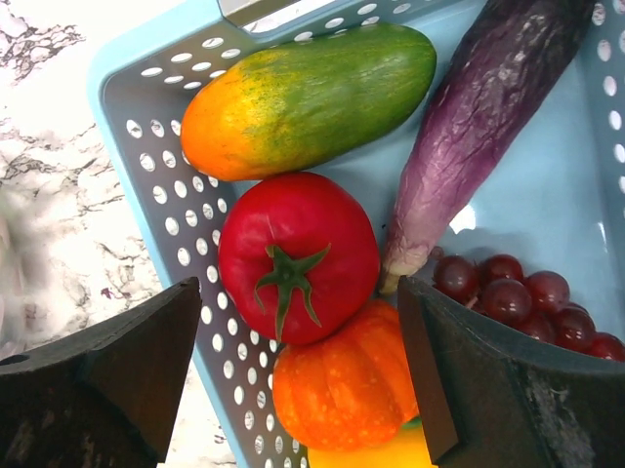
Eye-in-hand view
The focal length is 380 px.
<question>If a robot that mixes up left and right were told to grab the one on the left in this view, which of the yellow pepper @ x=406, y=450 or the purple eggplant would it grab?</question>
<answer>The purple eggplant</answer>
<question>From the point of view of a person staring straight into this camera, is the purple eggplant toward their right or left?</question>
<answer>Left</answer>
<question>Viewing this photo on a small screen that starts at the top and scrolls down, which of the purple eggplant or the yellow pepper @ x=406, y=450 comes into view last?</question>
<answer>The yellow pepper</answer>
